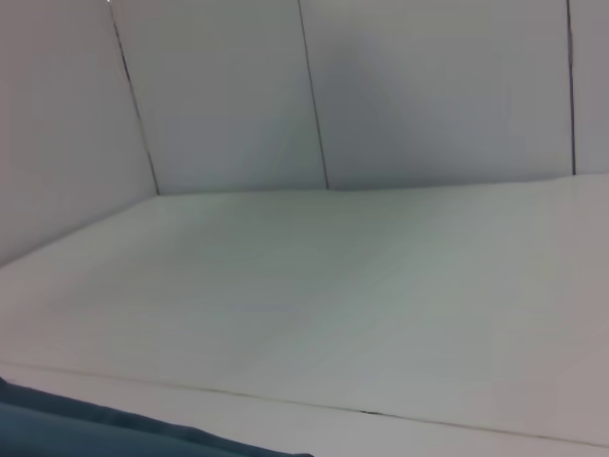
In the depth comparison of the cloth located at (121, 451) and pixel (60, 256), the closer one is the cloth located at (121, 451).
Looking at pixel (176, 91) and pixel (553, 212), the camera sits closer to pixel (553, 212).
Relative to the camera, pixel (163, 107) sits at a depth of one thousand one hundred eighty-five millimetres.
